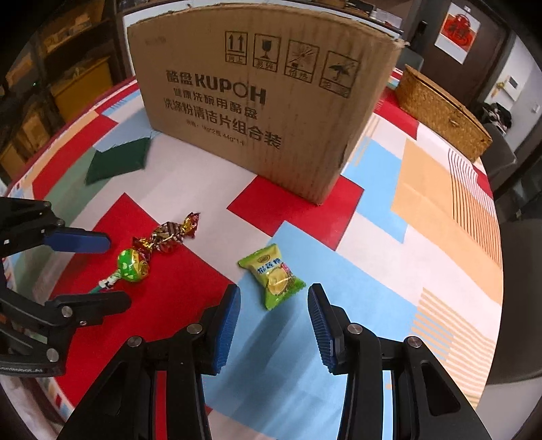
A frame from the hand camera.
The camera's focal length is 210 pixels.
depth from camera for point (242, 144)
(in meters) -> 0.164
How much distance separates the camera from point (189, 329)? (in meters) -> 0.076
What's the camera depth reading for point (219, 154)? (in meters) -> 0.193
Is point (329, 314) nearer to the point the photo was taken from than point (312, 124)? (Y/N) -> Y
